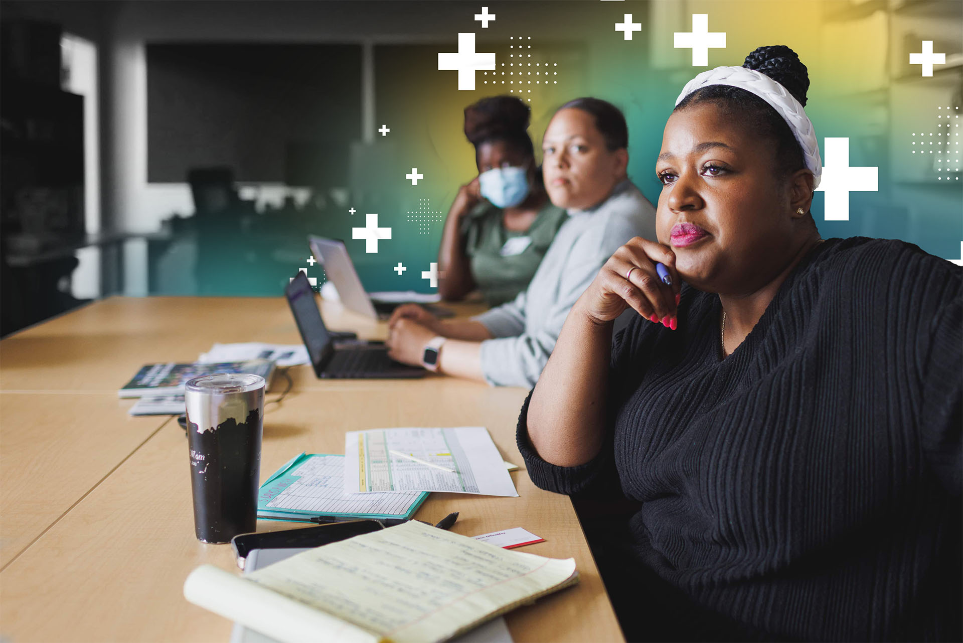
The true length of the black smartphone, not its pixel size, is 0.15 metres.
From one end to the other, the black pen on table at 392,521 is roughly 0.16 metres.
The maximum extent of the stainless steel tumbler is roughly 0.17 metres.
